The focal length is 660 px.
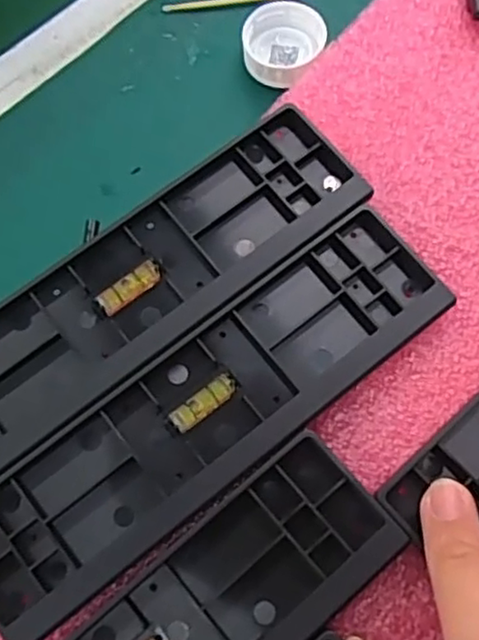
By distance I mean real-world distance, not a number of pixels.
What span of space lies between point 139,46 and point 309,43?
0.065m

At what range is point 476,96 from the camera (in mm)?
234

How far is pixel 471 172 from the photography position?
0.225 m

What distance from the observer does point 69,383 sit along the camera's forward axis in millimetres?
194

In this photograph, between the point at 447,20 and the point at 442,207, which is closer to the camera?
the point at 442,207

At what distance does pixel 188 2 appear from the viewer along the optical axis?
0.263 m

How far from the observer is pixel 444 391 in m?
0.200

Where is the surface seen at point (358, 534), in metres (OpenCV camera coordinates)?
(0.033, 0.059, 0.179)

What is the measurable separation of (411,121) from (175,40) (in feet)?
0.319

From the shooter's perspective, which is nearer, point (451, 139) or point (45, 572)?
point (45, 572)

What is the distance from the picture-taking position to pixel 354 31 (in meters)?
0.242

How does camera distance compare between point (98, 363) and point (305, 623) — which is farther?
point (98, 363)

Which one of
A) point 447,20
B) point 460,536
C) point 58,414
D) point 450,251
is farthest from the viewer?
point 447,20

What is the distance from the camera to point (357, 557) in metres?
0.177

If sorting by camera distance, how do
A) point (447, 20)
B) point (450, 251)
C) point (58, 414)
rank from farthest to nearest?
1. point (447, 20)
2. point (450, 251)
3. point (58, 414)

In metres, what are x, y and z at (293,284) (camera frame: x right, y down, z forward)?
(0.017, -0.011, 0.212)

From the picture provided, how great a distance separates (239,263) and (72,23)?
0.135 meters

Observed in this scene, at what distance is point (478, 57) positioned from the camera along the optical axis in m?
0.239

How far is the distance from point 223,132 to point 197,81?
23 mm

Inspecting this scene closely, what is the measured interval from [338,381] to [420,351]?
0.098 ft

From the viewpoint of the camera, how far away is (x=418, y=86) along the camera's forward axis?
235 millimetres

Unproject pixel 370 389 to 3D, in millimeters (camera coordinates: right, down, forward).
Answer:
(40, 21, 200)

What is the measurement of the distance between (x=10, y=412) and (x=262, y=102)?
14.8 cm
